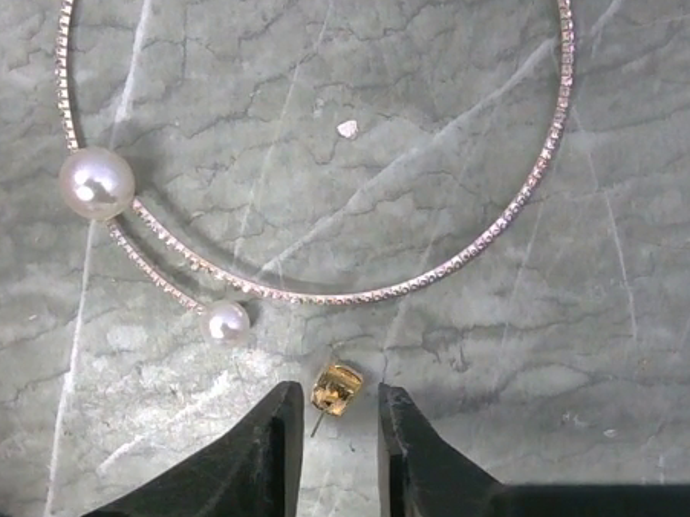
An instruction says 'move ___ from the tiny gold stud @ 335,386 to reach the small pearl @ 230,321' in the camera's view. Which word would make it wrong, right or left? Right.
If the arm must approach the large pearl @ 98,184 from the side without crossing over the tiny gold stud @ 335,386 in the image, should it come from the left or right? Left.
If you stuck a marker halfway between the small pearl @ 230,321 and the large pearl @ 98,184, which side of the marker would the large pearl @ 98,184 be on, right or left? Left.
